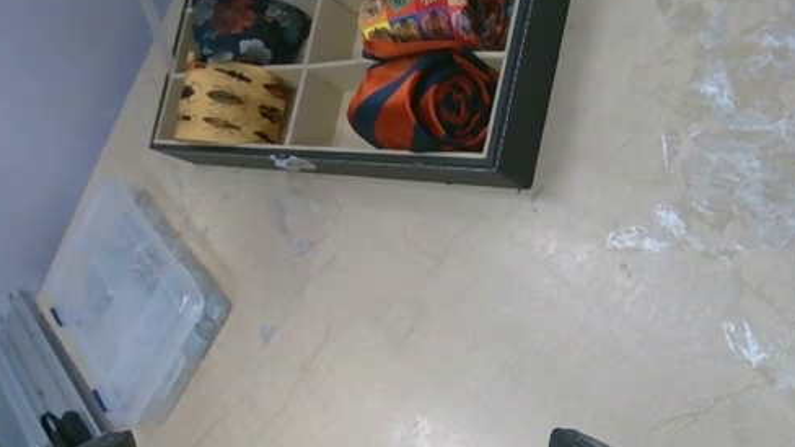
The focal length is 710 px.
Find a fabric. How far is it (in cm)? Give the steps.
Position in the image: (424, 97)
Endpoints: (358, 89), (493, 104)
Size in the image = sqrt((493 - 358)^2 + (104 - 89)^2) = 136 px
True size: about 7.9 cm
Distance from the camera = focal length * true size / size in the image = 710 * 7.9 / 136 = 41.2 cm
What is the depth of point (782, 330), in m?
0.328
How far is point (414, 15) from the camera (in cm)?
40.8
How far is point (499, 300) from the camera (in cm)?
42.5
